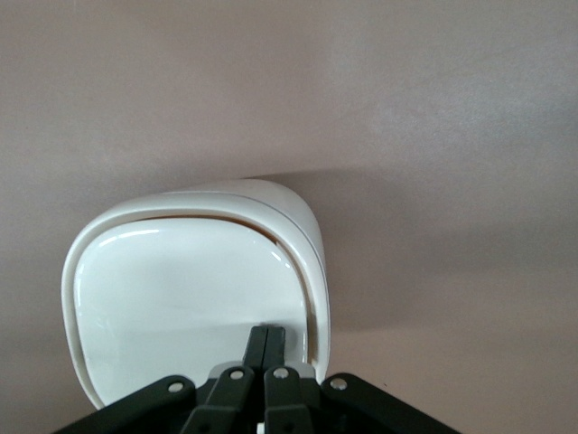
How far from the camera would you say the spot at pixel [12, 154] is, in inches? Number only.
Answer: 12.2
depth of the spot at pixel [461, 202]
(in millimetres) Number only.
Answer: 278
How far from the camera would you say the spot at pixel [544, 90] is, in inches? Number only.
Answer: 10.1
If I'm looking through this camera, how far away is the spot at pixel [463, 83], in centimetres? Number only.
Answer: 26.1
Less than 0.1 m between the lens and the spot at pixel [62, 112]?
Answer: No.
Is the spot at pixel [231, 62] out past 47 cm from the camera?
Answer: No.
